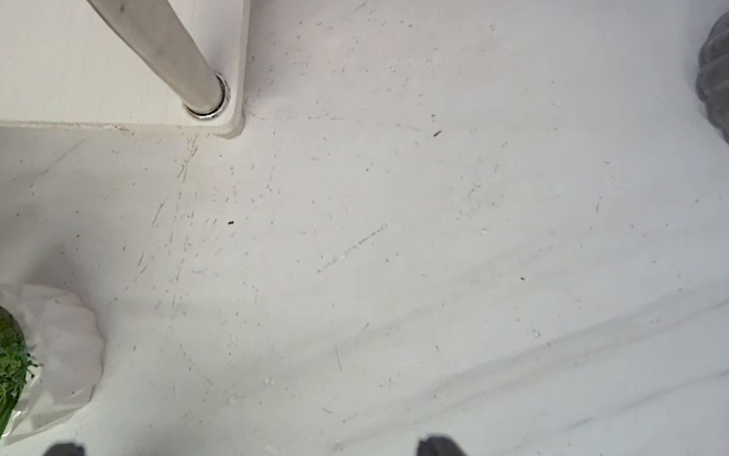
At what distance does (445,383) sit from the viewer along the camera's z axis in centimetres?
40.3

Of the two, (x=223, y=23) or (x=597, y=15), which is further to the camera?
(x=597, y=15)

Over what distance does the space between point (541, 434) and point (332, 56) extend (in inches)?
10.26

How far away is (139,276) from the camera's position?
41.0 cm

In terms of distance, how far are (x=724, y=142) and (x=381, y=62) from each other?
0.706ft

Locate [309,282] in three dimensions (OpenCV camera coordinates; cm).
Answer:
(-4.1, 3.3, 40.9)

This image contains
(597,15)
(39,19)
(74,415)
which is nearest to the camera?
(39,19)

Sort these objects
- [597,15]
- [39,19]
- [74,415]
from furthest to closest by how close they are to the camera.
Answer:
[597,15]
[74,415]
[39,19]

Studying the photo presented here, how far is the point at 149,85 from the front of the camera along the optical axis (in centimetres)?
35.7

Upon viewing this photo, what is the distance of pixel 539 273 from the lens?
0.410m

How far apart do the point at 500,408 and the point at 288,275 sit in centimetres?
14.9

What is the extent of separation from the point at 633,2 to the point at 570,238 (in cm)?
15.7

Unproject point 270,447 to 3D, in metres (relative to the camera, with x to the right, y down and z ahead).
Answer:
(-0.065, 0.130, 0.399)

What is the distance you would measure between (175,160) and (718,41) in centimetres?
35.3

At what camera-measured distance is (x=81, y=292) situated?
1.341ft

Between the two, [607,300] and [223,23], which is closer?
[223,23]

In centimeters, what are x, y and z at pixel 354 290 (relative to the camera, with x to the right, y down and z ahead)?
(-1.1, 3.6, 40.9)

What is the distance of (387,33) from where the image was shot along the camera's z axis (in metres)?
0.427

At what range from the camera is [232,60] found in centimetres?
35.8

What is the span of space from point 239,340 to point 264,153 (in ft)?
0.401

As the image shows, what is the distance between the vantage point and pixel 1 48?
359mm

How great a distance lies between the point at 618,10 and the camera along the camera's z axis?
0.427 metres

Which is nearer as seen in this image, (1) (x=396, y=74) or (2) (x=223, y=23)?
(2) (x=223, y=23)
